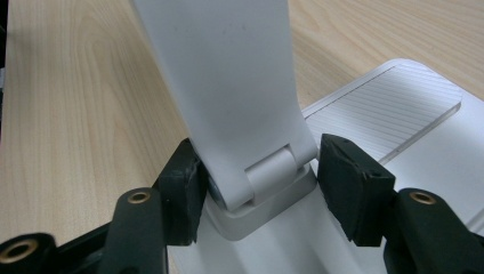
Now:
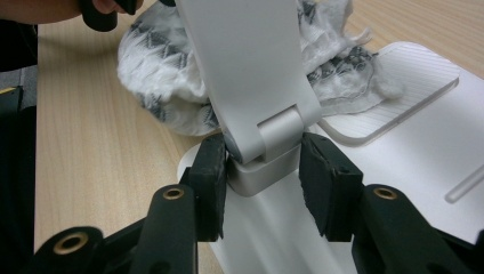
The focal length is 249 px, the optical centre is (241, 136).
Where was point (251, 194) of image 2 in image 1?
[240, 238]
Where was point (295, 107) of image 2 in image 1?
[287, 147]
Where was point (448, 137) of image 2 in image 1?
[451, 170]
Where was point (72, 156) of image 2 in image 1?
[40, 188]
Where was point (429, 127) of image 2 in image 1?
[431, 158]
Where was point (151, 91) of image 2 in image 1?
moved
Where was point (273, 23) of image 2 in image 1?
[261, 57]
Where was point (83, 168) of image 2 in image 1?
[53, 202]
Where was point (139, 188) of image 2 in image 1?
hidden
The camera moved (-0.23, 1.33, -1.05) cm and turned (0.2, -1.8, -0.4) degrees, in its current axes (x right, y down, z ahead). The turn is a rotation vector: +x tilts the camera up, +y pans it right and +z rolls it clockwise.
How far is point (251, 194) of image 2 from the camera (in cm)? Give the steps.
In image 1: (240, 238)
Lens distortion: small
Corrected for the turn = (240, 238) rotated by (-0.2, 1.8, 0.4) degrees = (247, 239)
Disparity in y = 239 − 194 = 45 px
Pixels from centre = 239 − 136 = 103 px
Depth = (focal length × move down − pixels from centre × move ahead) / disparity = (249 × 1.33 − 103 × (-1.05)) / 45 = (331.17 − (-108.15)) / 45 = 439.32 / 45 = 9.8 cm
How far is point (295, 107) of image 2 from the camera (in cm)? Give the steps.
In image 1: (287, 147)
Lens distortion: small
Corrected for the turn = (287, 147) rotated by (-0.2, 1.8, 0.4) degrees = (295, 148)
Disparity in y = 148 − 107 = 41 px
Pixels from centre = 148 − 136 = 12 px
Depth = (focal length × move down − pixels from centre × move ahead) / disparity = (249 × 1.33 − 12 × (-1.05)) / 41 = (331.17 − (-12.6)) / 41 = 343.77 / 41 = 8.4 cm
